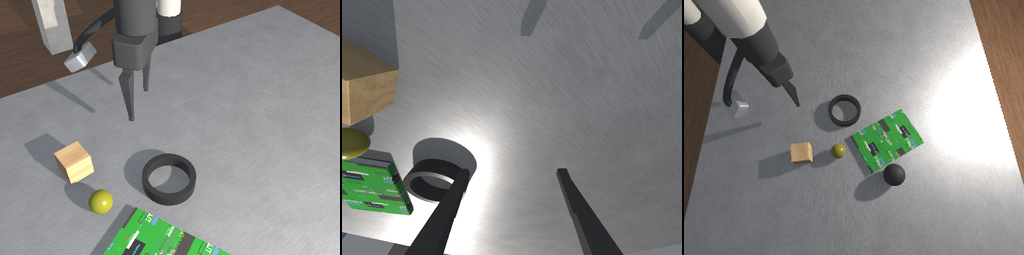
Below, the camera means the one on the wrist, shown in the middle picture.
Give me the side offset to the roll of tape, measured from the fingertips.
Roughly 11.7 centimetres left for the roll of tape.
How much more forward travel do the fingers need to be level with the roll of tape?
Estimated 3.8 centimetres.
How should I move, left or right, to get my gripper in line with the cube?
Left, that's it.
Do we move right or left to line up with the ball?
Left for the ball.
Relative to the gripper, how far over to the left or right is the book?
Roughly 24.6 centimetres left for the book.
